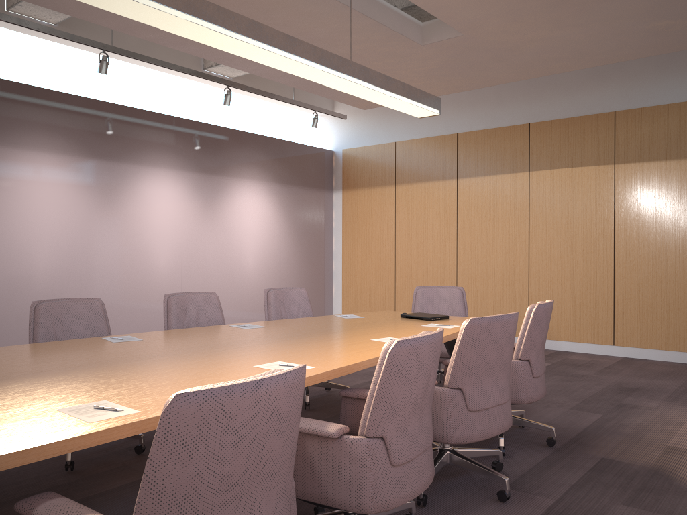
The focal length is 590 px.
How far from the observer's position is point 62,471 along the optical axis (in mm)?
3423

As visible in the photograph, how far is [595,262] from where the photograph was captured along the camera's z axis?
24.7ft

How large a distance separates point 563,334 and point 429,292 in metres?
3.01

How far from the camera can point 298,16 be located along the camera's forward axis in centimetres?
460

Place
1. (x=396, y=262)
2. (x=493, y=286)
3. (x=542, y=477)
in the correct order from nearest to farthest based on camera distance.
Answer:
1. (x=542, y=477)
2. (x=493, y=286)
3. (x=396, y=262)

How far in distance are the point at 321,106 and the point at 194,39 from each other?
6.95 meters

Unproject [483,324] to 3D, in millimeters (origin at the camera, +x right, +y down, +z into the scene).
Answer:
(687, 331, 2920)

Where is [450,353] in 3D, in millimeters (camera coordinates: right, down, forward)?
(826, 743, 4594)

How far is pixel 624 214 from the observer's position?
7.31m

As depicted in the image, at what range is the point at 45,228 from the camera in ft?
21.1

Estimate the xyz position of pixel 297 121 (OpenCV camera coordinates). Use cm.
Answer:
(-77, -228, 999)

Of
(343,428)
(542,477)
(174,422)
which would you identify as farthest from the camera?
(542,477)

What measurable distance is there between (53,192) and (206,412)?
598 centimetres

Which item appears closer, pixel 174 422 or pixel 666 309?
pixel 174 422

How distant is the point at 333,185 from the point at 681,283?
5.49 m

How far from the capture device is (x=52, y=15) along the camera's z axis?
623cm

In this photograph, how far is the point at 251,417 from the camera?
144cm

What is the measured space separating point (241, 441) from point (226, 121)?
7.91m

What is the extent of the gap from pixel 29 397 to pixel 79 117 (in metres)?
5.41

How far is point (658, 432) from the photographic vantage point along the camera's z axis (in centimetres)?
422

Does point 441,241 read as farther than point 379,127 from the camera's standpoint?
No

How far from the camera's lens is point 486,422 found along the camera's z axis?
2998mm

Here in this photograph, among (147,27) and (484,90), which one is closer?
(147,27)
